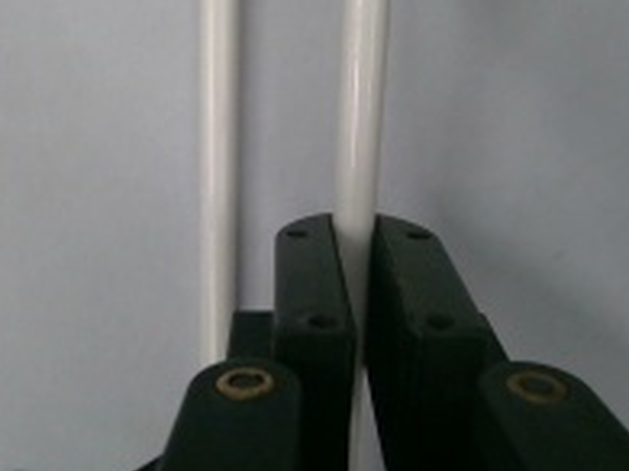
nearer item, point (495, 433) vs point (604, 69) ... point (495, 433)
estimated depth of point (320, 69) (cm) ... 11.9
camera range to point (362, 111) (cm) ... 10.6
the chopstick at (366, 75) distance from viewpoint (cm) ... 10.0
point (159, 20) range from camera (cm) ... 12.1
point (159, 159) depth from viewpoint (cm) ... 12.2
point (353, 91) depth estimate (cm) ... 10.4
